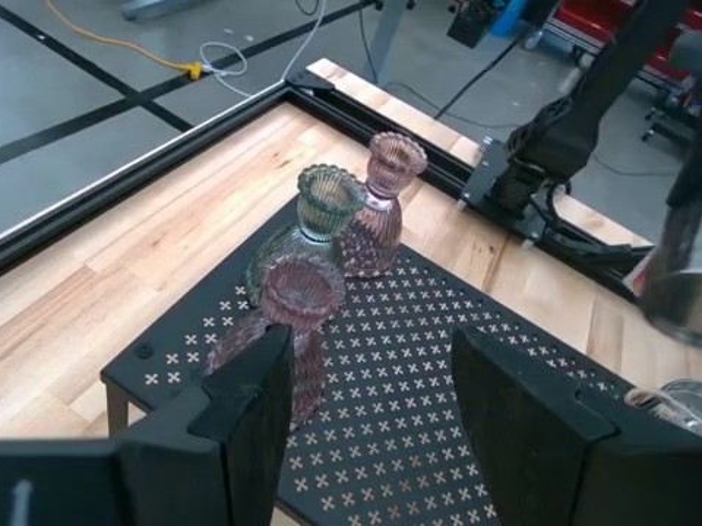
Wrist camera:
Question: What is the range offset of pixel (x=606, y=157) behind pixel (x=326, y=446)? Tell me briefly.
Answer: Just about 297.0 centimetres.

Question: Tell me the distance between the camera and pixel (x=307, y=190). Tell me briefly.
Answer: Roughly 25.4 centimetres.

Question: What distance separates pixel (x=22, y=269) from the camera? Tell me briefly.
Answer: 40.9 centimetres.

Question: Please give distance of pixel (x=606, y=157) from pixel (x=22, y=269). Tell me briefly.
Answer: About 352.9 centimetres, straight-line.

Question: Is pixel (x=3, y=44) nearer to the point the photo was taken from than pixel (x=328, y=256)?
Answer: No

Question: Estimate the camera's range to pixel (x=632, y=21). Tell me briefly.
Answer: Maybe 49.4 centimetres.

